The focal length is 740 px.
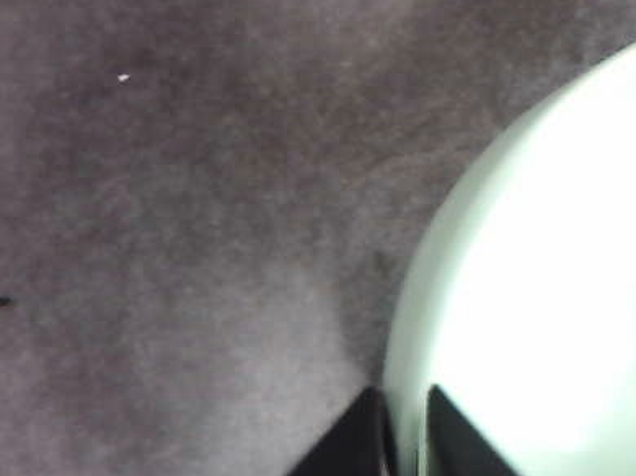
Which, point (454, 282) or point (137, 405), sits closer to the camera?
point (454, 282)

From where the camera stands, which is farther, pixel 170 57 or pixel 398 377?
pixel 170 57

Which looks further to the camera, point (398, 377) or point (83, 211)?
point (83, 211)

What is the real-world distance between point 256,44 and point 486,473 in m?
0.10

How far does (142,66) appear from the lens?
0.483 feet

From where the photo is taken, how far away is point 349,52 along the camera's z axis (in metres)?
0.16

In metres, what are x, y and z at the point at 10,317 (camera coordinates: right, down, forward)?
(-0.056, 0.015, 0.146)

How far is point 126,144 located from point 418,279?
6.3 centimetres

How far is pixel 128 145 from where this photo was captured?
0.15 m

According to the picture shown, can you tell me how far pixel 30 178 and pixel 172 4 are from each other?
4.2 centimetres

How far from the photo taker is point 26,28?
142 millimetres

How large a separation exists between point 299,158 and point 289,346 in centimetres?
4.0

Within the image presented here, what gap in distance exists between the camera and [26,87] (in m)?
0.14

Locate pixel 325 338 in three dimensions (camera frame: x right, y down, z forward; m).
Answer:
(0.002, 0.022, 0.160)

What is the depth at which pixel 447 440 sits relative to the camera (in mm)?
99

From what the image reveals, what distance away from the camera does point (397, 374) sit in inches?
4.58

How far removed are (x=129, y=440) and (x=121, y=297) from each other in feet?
0.09

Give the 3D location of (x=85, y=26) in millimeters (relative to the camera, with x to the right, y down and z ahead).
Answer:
(-43, -40, 145)

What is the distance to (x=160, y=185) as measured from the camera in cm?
15.0

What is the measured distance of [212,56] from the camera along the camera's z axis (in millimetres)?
150

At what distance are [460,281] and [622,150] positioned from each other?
0.07 metres
